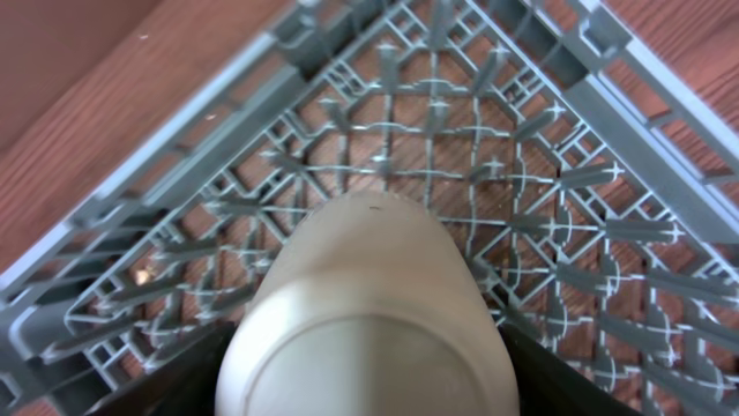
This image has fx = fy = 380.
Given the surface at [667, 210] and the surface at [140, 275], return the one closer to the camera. The surface at [667, 210] is closer.
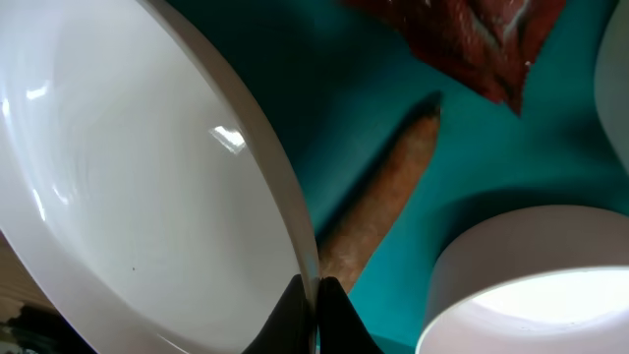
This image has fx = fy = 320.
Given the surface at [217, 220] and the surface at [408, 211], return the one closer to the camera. The surface at [217, 220] is closer.
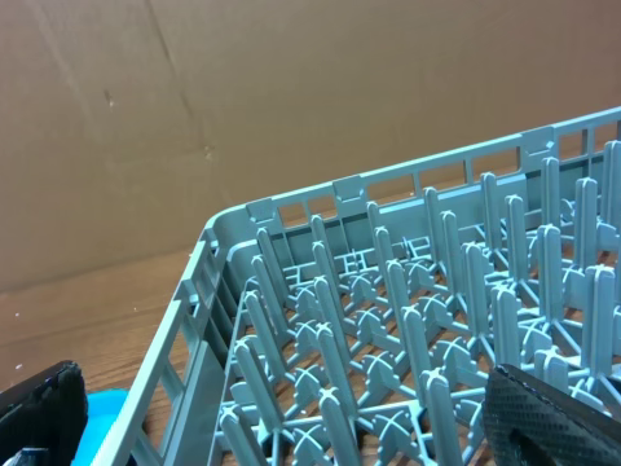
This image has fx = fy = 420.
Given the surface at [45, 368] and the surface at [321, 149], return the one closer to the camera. The surface at [45, 368] is closer.
